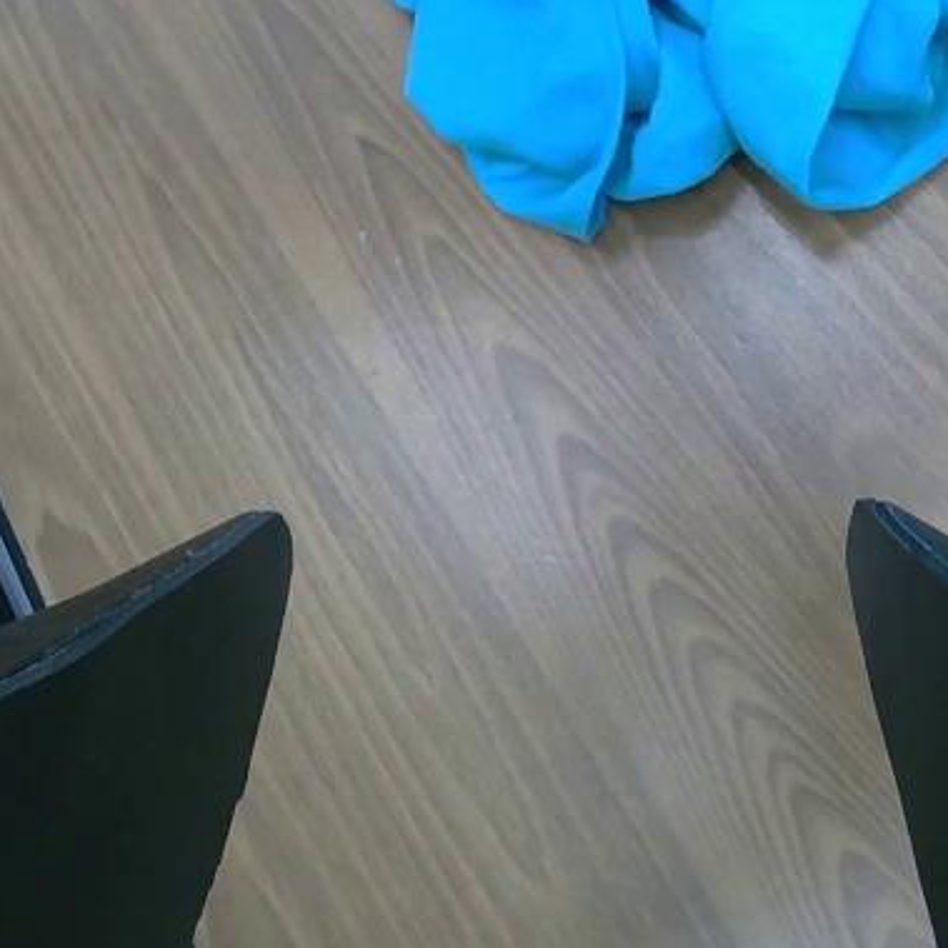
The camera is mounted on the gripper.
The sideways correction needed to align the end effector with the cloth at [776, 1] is 4.9 centimeters to the right.
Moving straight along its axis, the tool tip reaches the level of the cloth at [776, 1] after 15.1 centimeters.
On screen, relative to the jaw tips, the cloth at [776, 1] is higher.
